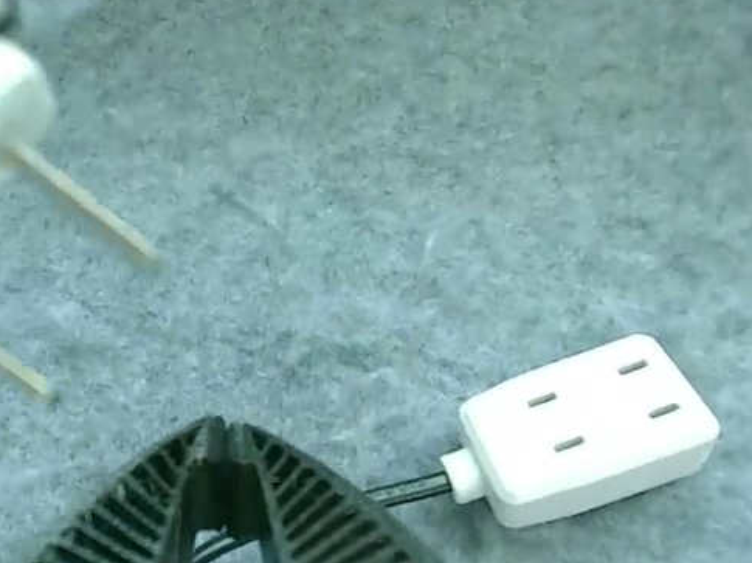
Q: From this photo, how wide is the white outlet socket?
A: 3.3 cm or so.
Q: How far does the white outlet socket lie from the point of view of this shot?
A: Looks like 15.3 cm.
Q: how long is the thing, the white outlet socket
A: Probably 5.6 cm.
